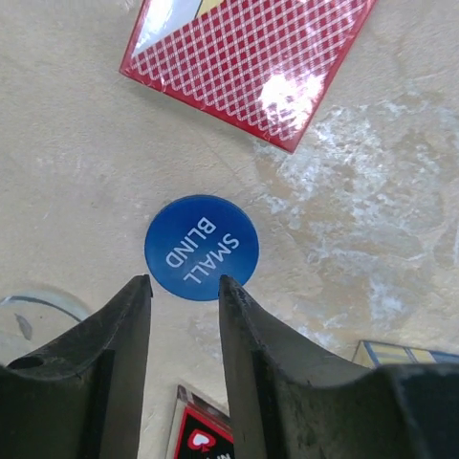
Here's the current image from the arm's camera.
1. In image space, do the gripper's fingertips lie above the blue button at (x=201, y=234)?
No.
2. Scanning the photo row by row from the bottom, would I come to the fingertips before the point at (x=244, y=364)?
No.
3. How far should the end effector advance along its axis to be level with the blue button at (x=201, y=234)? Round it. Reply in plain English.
The remaining forward travel before the fingers are even with the blue button at (x=201, y=234) is 3 cm.
